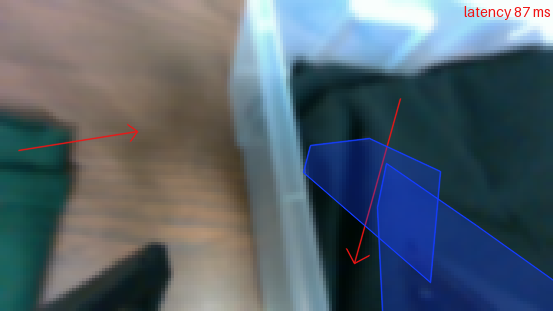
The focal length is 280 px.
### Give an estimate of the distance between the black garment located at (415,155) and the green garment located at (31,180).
22.4 centimeters

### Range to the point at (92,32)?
22.6 centimeters

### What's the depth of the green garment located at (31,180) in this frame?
15.8 centimeters

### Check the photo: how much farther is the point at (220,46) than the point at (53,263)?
8.6 centimeters

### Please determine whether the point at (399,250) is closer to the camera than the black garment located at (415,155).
Yes

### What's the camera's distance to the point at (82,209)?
19.4 centimeters

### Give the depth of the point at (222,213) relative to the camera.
22.8 centimeters

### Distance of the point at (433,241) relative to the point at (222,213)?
15.1 centimeters

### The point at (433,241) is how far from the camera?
15.1 centimeters

